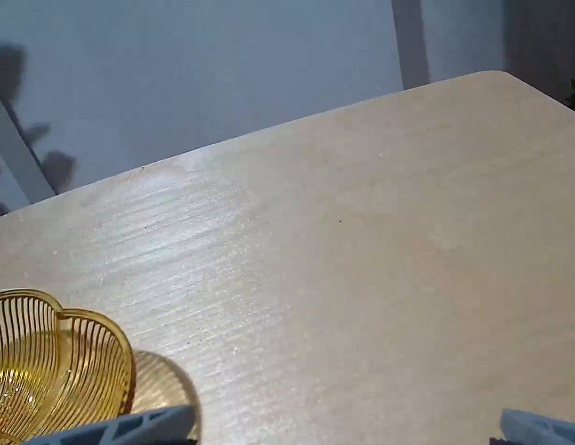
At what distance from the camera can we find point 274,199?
286mm

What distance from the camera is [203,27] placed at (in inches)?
60.64

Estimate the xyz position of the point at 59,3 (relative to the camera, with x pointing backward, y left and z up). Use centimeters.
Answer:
(-145.7, 71.9, 69.4)

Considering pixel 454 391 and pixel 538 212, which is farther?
pixel 538 212

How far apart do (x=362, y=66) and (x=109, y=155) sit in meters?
0.949

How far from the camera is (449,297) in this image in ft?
0.598

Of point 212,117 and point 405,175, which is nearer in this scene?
point 405,175

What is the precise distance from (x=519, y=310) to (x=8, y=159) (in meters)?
1.690

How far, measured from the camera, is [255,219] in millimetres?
273

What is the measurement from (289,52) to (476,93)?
1185mm

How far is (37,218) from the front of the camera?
14.35 inches

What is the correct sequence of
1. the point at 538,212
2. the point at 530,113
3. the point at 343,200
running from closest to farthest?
the point at 538,212 < the point at 343,200 < the point at 530,113

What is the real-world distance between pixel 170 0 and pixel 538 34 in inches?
52.11

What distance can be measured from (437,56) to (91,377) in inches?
69.07

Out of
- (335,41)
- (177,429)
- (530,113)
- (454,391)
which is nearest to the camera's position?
(177,429)

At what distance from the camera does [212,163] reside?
1.165ft

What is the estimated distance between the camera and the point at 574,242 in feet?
0.612

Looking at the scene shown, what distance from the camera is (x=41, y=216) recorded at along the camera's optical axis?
0.365 meters

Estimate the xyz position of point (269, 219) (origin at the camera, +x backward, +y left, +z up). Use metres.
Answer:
(-0.269, 0.011, 0.002)

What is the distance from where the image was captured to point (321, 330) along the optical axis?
0.188 m

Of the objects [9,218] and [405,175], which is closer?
[405,175]

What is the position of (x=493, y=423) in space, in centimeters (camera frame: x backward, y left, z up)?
(-13.2, -6.5, -6.4)

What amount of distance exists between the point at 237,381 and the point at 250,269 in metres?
0.069
